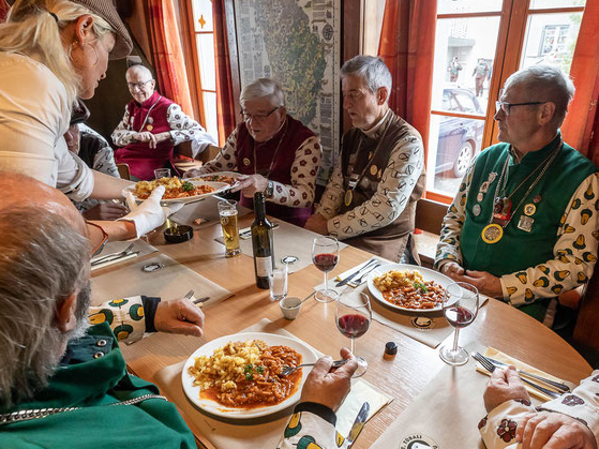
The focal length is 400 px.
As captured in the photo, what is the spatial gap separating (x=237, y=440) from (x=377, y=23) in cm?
302

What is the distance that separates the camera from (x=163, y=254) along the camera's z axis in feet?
6.24

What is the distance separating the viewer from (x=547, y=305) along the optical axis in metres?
1.66

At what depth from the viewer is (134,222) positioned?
66.8 inches

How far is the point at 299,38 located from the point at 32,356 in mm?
3309

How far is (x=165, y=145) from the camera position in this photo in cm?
437

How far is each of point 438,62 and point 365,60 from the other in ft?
2.97

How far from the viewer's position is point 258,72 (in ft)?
12.9

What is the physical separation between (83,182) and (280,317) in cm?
125

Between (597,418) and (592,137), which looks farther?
(592,137)

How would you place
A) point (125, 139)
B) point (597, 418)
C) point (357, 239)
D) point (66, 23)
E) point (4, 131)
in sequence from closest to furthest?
point (597, 418)
point (4, 131)
point (66, 23)
point (357, 239)
point (125, 139)

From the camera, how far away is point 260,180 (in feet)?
8.19

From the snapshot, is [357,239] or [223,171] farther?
[223,171]

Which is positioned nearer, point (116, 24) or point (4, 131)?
point (4, 131)

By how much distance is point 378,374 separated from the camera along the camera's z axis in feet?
3.53

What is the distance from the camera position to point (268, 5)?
362 centimetres

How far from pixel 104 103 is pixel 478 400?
6431mm

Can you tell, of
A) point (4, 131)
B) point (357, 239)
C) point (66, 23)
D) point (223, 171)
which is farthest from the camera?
point (223, 171)

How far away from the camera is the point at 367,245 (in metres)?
2.34

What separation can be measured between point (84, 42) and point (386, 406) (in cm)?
165

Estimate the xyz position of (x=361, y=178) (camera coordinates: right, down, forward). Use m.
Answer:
(0.41, -0.28, 2.44)

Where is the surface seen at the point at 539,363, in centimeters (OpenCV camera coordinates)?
(70, 40, 104)

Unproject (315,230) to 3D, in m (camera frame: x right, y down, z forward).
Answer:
(0.12, 0.04, 2.42)
